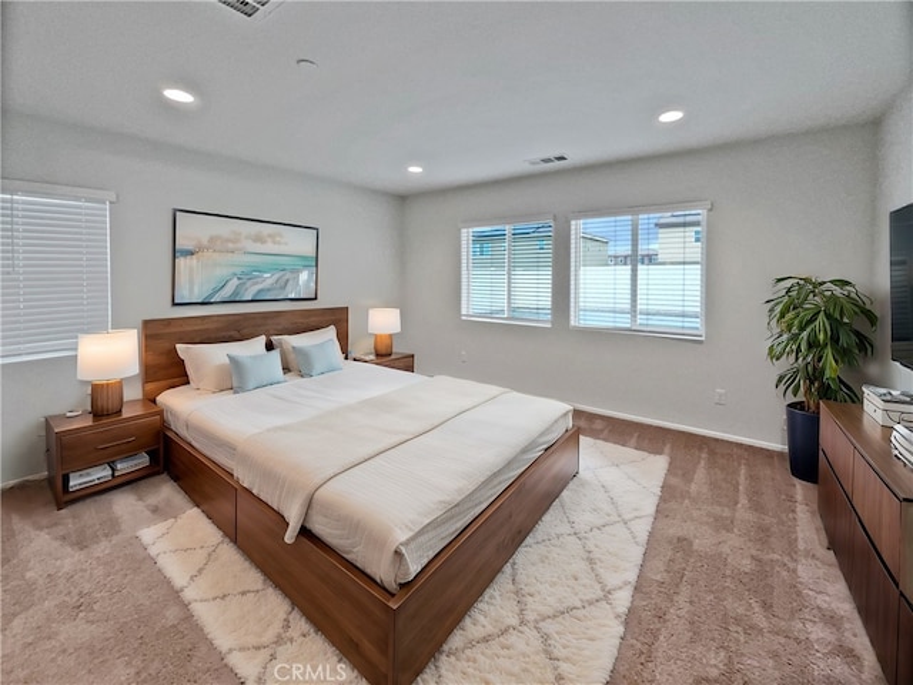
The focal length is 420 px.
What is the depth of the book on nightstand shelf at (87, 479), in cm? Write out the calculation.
Edges: (67, 483), (112, 471)
Physical span ~ 30.2 cm
Span in the image = sqrt((112 - 67)**2 + (483 - 471)**2) = 47 px
Distance from the camera = focal length * physical span / span in the image = 420 * 30.2 / 47 = 269.9 cm
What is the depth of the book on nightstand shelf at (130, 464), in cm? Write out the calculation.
Edges: (112, 469), (149, 457)
Physical span ~ 27.5 cm
Span in the image = sqrt((149 - 112)**2 + (469 - 457)**2) = 39 px
Distance from the camera = focal length * physical span / span in the image = 420 * 27.5 / 39 = 296.2 cm
